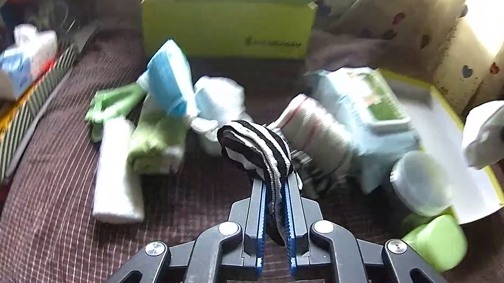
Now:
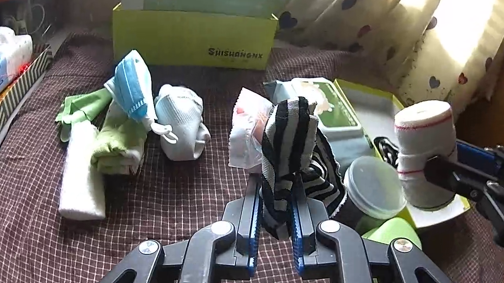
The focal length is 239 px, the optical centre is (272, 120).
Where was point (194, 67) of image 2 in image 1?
[230, 58]
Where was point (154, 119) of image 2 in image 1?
[197, 115]
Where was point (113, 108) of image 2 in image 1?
[149, 104]
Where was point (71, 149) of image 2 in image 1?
[105, 148]
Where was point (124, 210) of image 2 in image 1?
[165, 212]
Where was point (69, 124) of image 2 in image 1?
[101, 122]
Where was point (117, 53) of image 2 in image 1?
[149, 46]
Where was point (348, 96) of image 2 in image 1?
[392, 87]
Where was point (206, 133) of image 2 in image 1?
hidden
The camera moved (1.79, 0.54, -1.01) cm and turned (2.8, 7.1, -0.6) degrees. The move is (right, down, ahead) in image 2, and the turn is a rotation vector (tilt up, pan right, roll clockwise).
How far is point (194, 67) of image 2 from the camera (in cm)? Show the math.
Match in image 1: (230, 58)
Lens distortion: small
Without the rotation = (230, 58) rotated by (-2.8, -7.1, 0.6) degrees = (200, 68)
Shift in x = 200 - 194 = 6 px, too small to triangulate
Depth by eye: about 37.4 cm
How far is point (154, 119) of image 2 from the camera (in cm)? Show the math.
Match in image 1: (197, 115)
Lens distortion: too large to triangulate
Depth by eye: about 21.4 cm
